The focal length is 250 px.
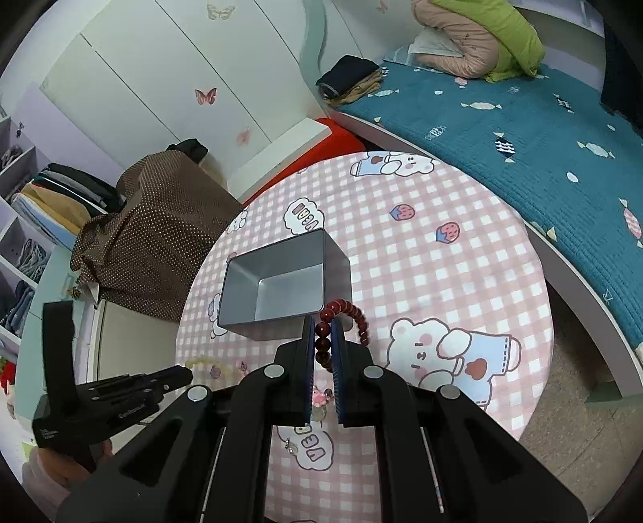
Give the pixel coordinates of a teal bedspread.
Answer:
(523, 121)

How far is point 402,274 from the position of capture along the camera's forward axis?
0.858 feet

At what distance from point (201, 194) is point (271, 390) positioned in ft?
3.228

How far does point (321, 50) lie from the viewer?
1.027m

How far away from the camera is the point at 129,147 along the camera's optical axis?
0.958m

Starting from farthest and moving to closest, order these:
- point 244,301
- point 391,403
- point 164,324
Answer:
1. point 164,324
2. point 244,301
3. point 391,403

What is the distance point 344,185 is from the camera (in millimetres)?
374

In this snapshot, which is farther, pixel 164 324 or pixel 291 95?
pixel 291 95

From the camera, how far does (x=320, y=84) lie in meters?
1.068

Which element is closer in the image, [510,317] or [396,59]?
[510,317]

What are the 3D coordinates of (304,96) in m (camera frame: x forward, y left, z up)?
(1.217, 0.099, 0.960)

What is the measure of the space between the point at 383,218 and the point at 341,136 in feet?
3.286

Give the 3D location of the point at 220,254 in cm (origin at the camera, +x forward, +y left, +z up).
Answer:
(45.2, 19.3, 1.4)

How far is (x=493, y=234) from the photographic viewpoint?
8.87 inches

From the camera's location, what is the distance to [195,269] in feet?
2.521

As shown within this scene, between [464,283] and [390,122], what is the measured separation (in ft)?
2.852

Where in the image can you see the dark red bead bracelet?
(342,322)

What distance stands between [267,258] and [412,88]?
1.138 metres

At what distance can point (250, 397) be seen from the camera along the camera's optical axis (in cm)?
6.3
